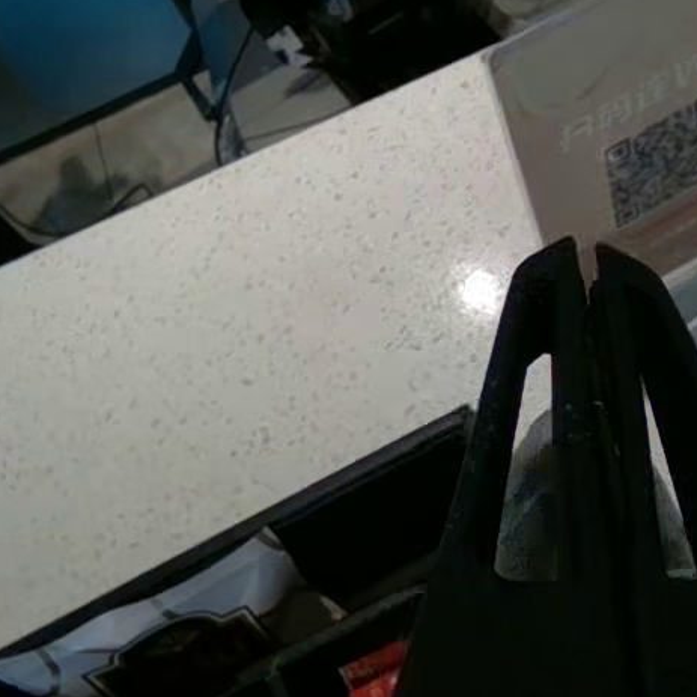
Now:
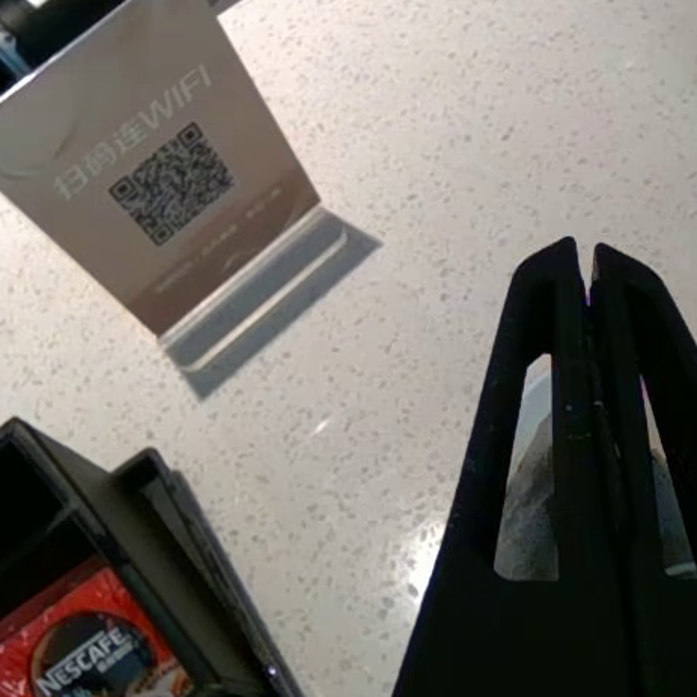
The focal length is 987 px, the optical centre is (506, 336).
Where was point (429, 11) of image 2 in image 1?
out of view
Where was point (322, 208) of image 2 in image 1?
out of view
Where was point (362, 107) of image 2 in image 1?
out of view
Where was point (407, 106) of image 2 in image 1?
out of view
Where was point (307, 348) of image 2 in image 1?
out of view
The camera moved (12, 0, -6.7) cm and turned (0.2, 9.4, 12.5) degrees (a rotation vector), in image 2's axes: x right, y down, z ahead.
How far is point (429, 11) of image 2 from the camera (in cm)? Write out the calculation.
Match in image 1: out of view, so can't triangulate
Depth ~ 52.2 cm
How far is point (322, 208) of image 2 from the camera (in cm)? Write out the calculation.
Match in image 1: out of view, so can't triangulate
Depth ~ 47.4 cm
